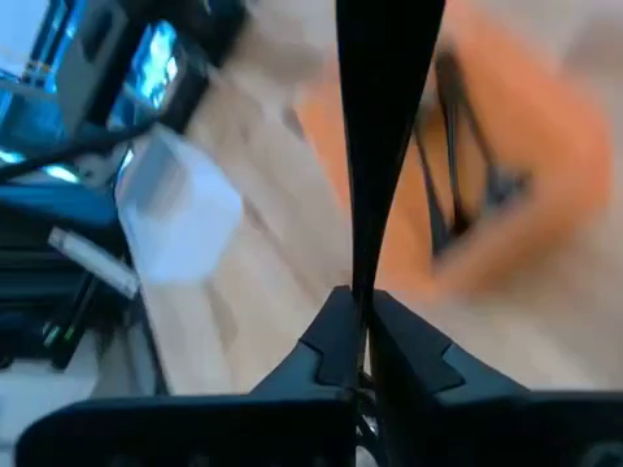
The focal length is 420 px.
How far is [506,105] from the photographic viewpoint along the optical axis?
0.262m

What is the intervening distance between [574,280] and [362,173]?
0.599ft

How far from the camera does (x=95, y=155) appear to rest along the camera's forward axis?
0.607 m

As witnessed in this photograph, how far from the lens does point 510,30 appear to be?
273 millimetres

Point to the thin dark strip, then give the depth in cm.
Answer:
(365, 247), 9.3 cm

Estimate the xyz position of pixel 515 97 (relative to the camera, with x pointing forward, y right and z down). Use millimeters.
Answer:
(258, 129, -86)

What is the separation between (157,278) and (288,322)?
165 mm

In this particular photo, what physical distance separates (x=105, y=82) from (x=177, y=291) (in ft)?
2.083

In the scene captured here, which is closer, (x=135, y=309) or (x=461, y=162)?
(x=461, y=162)

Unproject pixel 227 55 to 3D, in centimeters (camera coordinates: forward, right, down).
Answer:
(60.2, -11.8, -25.4)

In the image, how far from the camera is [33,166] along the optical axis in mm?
571

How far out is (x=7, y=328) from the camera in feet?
2.267

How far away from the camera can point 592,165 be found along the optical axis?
21.2 centimetres

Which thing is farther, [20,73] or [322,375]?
[20,73]

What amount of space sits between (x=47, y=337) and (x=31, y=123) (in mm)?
1699

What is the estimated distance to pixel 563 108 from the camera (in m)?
0.235

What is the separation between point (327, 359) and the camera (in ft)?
0.222
